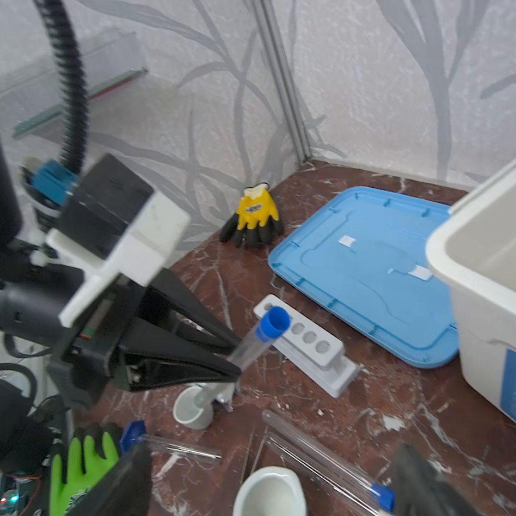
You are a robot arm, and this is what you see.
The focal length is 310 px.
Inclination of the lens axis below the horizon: 35 degrees
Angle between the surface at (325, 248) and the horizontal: 1 degree
